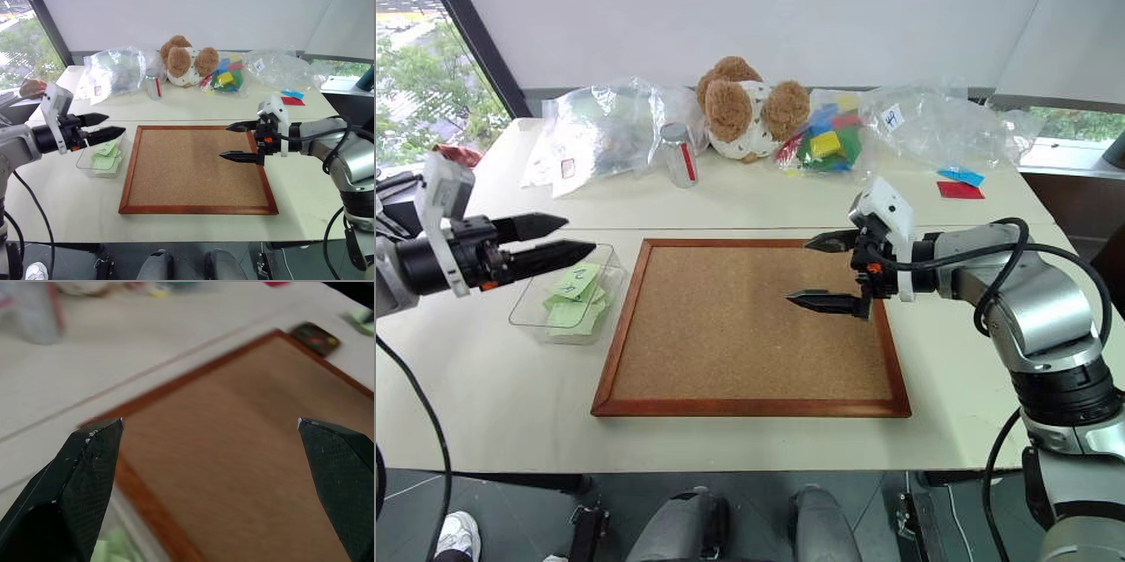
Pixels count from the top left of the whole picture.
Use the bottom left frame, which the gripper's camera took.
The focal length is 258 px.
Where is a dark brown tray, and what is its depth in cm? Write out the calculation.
Position in the image: (313, 337)
Endpoints: (296, 326), (333, 350)
Apparent span = sqrt((333 - 296)^2 + (350 - 326)^2) = 44 px
Actual span: about 8.1 cm
Distance = focal length * actual span / apparent span = 258 * 8.1 / 44 = 47.5 cm
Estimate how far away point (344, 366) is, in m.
0.443
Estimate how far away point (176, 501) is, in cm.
24.0
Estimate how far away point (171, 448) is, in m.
0.274
